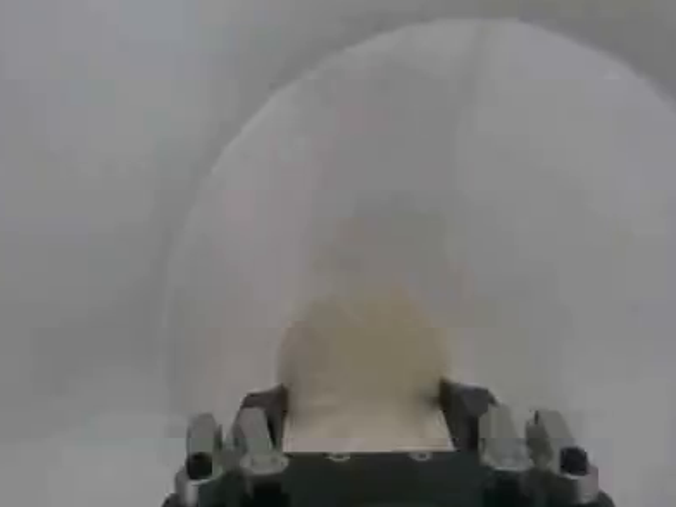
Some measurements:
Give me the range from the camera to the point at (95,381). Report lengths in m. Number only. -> 0.257
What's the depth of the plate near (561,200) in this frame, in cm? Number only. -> 28.7
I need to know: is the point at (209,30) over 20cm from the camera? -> Yes.
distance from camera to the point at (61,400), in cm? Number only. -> 25.4
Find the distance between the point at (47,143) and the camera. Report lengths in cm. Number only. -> 25.8
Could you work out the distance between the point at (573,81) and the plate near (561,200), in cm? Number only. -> 5.8
